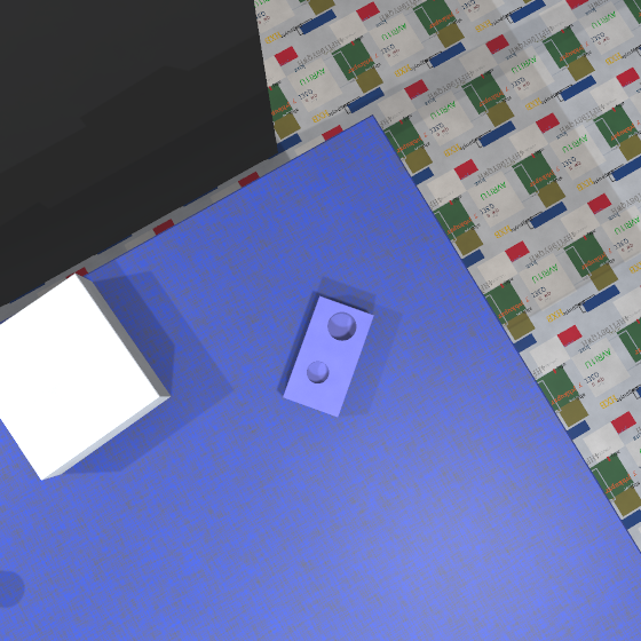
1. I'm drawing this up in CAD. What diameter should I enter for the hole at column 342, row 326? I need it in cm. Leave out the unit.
2.8
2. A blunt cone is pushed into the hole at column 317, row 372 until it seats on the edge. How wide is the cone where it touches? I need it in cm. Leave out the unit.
2.2
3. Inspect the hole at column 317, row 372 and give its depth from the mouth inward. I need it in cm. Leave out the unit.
0.8
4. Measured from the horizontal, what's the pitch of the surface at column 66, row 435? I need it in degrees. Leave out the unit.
0
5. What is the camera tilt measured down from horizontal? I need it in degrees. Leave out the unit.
84
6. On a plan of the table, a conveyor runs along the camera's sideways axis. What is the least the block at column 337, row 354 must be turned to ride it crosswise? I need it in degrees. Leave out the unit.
17
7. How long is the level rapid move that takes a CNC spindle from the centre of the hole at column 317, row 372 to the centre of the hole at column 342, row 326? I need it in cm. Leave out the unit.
5.0
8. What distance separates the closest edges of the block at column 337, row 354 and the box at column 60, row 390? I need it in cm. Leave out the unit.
11.1
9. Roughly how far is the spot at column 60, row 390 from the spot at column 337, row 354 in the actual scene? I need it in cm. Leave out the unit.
25.8
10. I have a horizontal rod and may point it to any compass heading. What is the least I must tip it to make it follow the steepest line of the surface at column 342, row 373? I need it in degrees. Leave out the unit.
0
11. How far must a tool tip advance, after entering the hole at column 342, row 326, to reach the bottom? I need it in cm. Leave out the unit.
1.4
